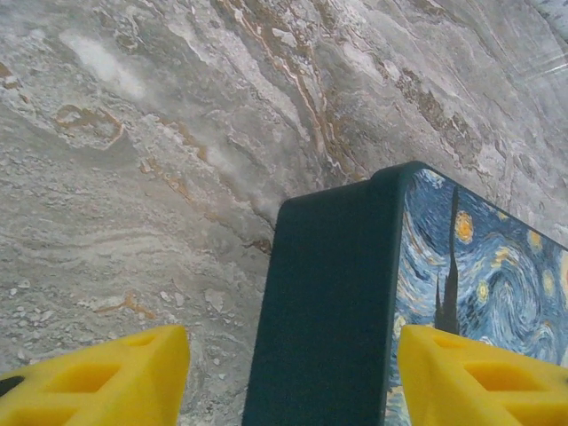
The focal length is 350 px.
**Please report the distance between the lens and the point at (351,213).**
12.9 cm

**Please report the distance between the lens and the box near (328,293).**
12.8 cm

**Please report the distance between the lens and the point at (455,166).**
28.3 cm

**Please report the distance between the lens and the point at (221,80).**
16.5 cm

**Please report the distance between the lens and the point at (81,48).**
13.0 cm

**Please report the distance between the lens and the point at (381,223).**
11.6 cm

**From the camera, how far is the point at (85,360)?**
7.0 cm

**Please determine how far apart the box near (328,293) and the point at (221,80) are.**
11.0 cm

